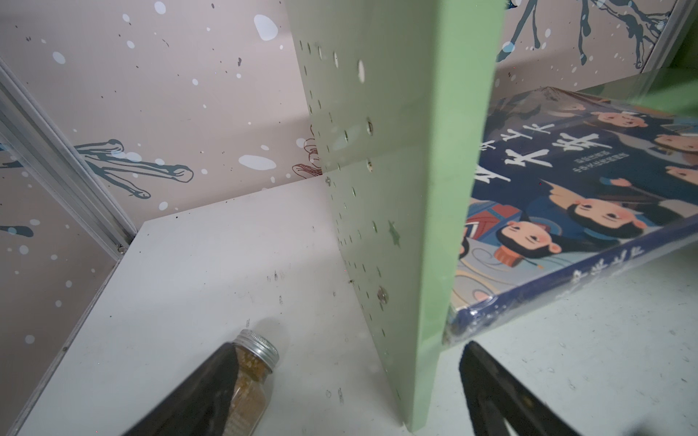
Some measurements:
The horizontal direction the large cartoon book at (585, 196) must move in the image to reach the spice jar at (258, 355) is left.
versus the spice jar at (258, 355), the large cartoon book at (585, 196) in camera depth: closer
In image terms, the vertical direction the spice jar at (258, 355) must move to reach the large cartoon book at (585, 196) is up.
